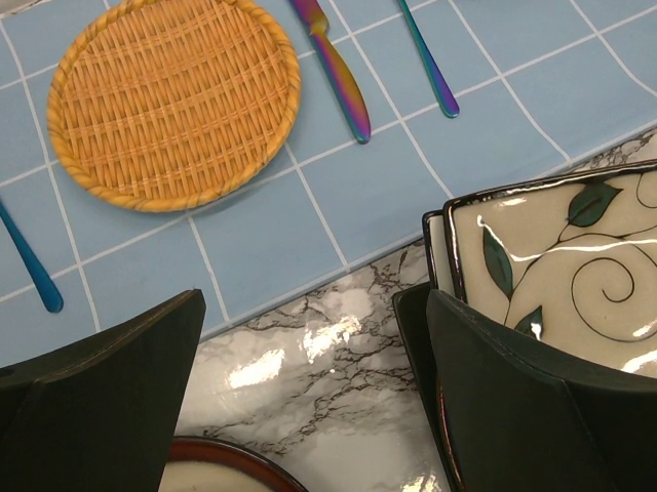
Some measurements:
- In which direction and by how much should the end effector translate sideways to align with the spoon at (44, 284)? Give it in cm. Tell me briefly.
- I'd say 19 centimetres left.
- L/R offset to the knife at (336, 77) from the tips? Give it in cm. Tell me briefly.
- About 1 centimetre right.
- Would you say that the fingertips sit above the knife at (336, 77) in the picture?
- No.
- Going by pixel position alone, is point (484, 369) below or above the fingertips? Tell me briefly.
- Point (484, 369) appears below the fingertips in the picture.
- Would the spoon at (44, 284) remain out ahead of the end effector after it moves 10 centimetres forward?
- no
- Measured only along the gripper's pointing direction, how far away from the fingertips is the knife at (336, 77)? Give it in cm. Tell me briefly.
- 21 centimetres from the fingertips.
